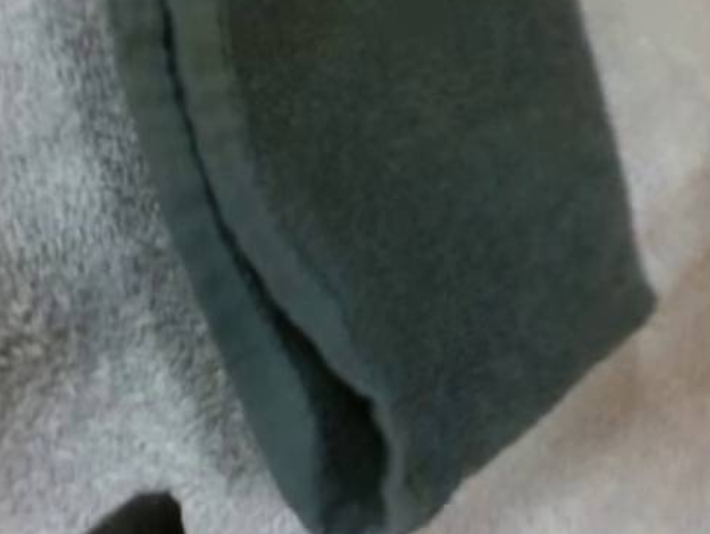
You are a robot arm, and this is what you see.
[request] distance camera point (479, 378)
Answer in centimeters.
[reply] 24.2cm
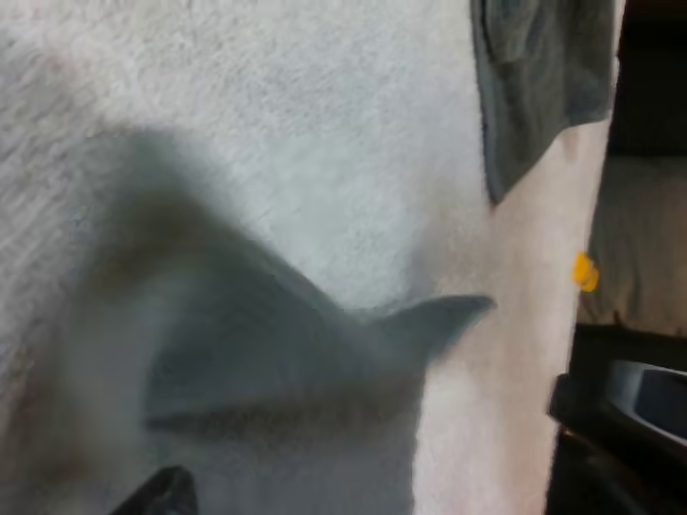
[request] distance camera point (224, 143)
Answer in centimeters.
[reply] 21.2cm
